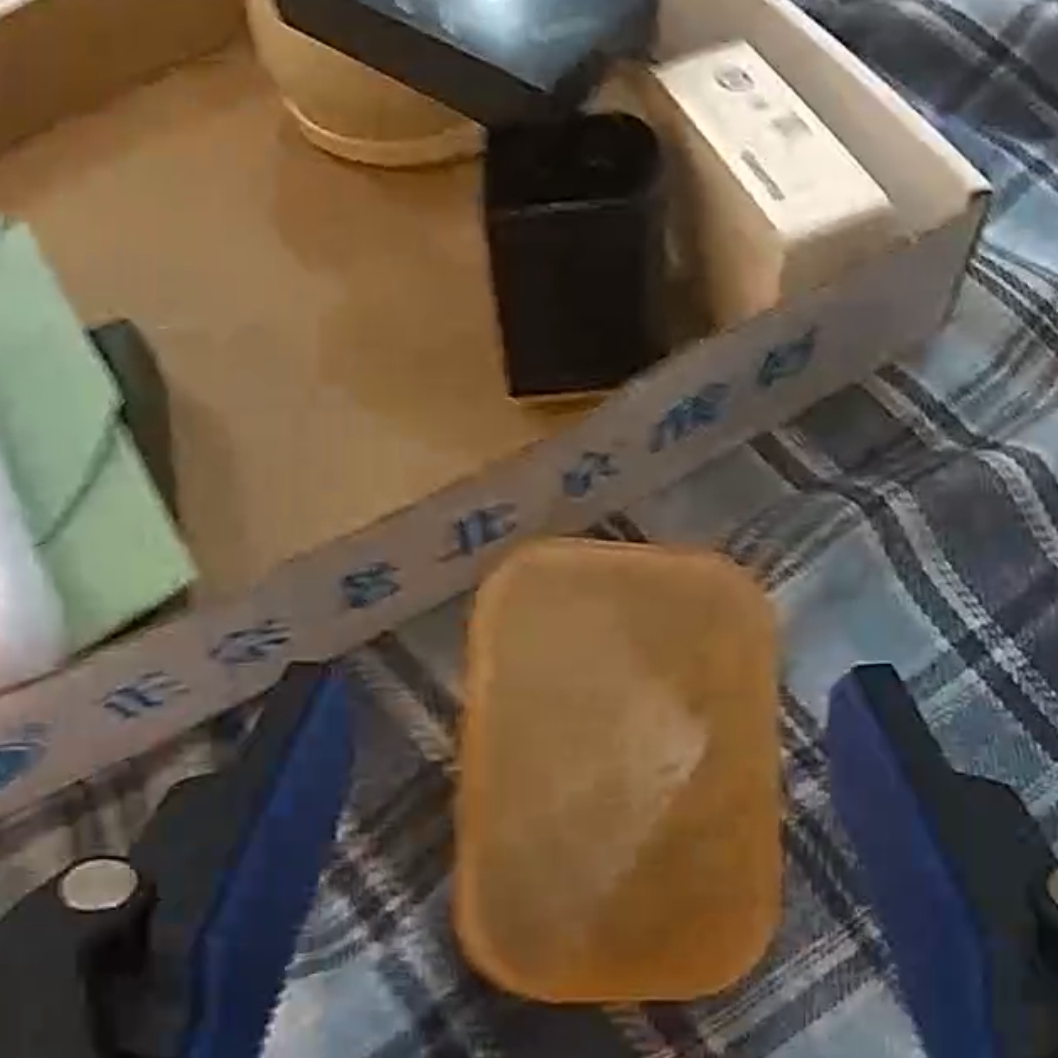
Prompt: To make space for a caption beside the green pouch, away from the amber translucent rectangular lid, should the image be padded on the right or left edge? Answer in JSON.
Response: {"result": "left"}

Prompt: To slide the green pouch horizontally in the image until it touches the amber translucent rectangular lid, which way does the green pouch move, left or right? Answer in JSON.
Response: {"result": "right"}

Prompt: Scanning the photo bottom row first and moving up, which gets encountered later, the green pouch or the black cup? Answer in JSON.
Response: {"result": "the black cup"}

